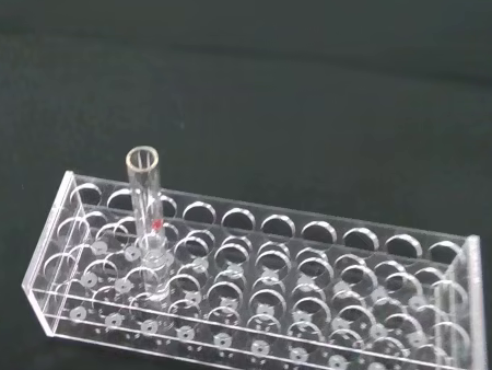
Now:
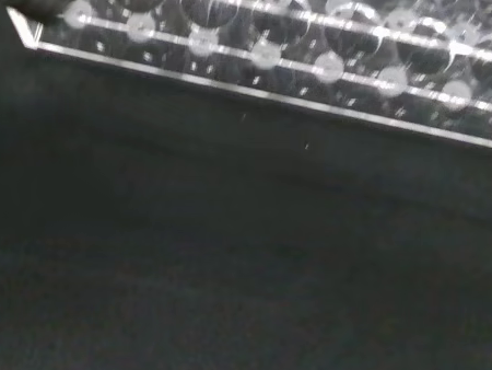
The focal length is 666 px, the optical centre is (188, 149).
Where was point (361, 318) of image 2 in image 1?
out of view
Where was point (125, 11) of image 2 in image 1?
[102, 315]
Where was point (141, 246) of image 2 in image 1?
out of view
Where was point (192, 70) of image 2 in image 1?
[145, 347]
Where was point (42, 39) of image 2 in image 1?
[56, 332]
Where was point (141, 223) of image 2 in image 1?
out of view
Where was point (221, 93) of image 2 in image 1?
[162, 360]
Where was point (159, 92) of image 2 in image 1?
[125, 361]
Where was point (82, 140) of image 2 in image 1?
out of view
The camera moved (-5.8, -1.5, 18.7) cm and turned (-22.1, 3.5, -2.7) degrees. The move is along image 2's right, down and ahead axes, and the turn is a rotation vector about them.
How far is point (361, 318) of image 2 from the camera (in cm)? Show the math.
Match in image 1: out of view, so can't triangulate
Depth by eye ≈ 23.4 cm
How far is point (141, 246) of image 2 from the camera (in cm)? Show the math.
Match in image 1: out of view, so can't triangulate
Depth by eye ≈ 23.6 cm
